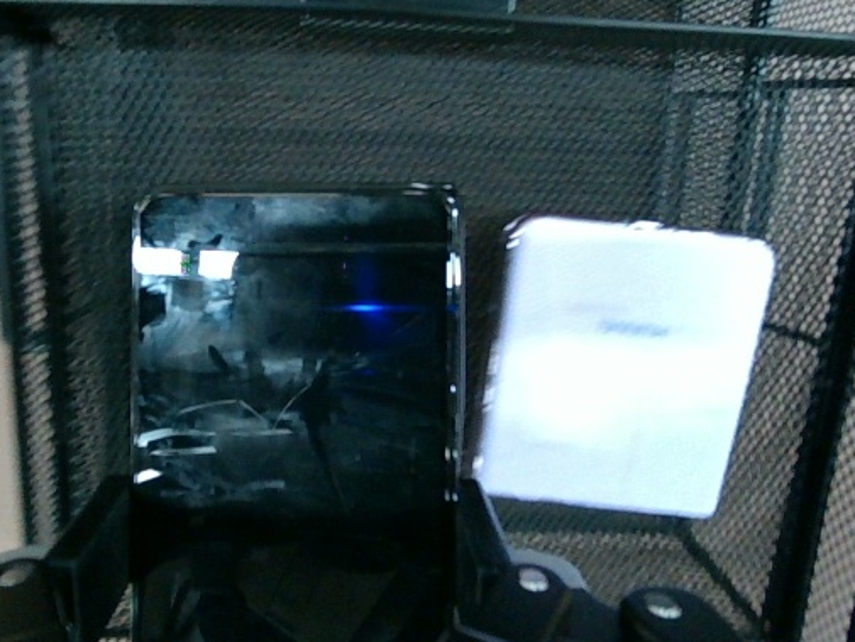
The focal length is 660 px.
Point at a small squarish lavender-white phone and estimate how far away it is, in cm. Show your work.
Pixel: (625, 368)
Edges: (602, 509), (644, 222)
Apparent span = √((644 − 602)² + (509 − 222)²) = 290 px
Real span ≈ 8.4 cm
Depth = focal length × real span ÷ apparent span = 660 × 8.4 ÷ 290 = 19.1 cm
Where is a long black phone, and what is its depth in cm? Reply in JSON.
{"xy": [295, 349], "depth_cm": 14.4}
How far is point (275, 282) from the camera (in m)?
0.144
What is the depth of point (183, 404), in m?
0.145
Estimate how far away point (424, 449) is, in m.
0.142
